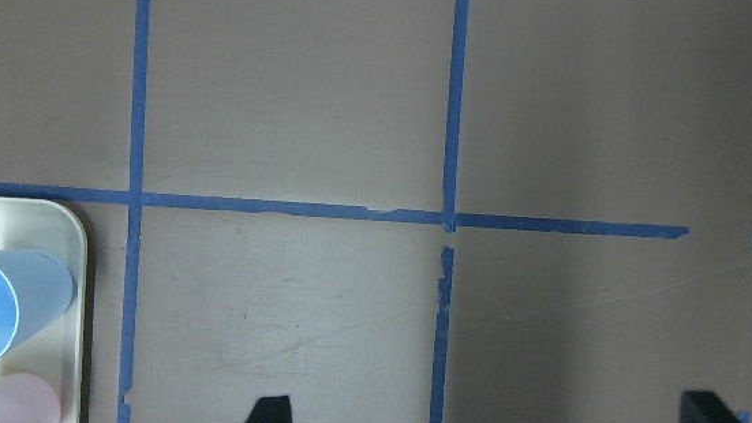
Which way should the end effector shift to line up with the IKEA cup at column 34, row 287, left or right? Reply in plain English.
From the hand's current position, the IKEA cup at column 34, row 287 is to the left.
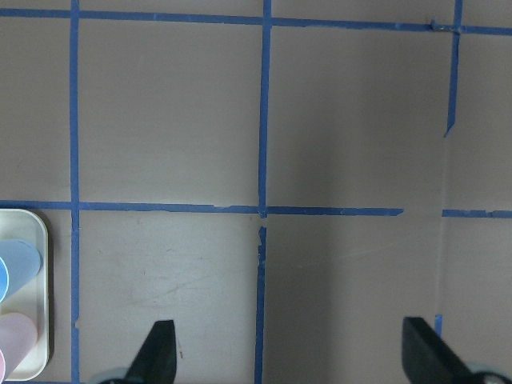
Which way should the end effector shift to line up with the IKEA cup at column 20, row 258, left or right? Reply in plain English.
From the hand's current position, the IKEA cup at column 20, row 258 is to the left.
